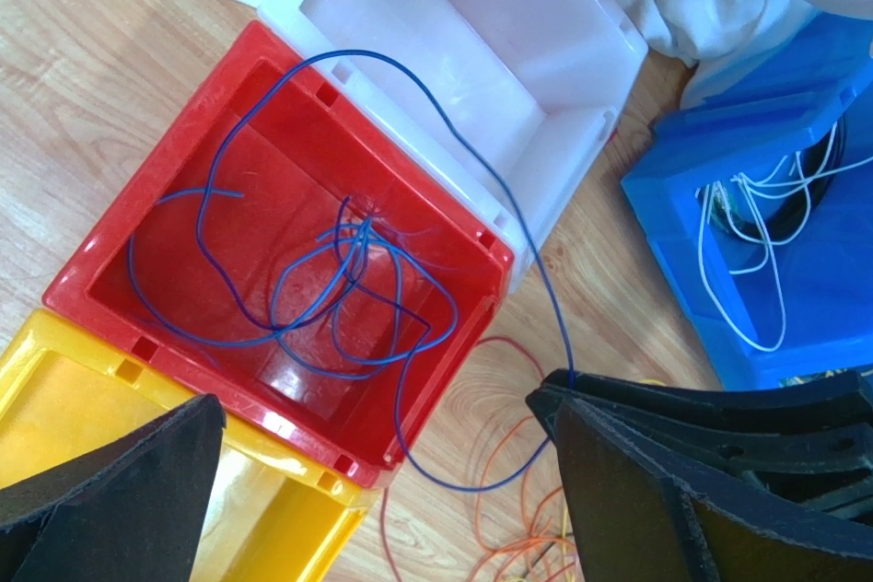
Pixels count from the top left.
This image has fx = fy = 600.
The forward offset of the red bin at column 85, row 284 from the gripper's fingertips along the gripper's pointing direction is 5 cm.
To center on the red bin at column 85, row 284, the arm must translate left.
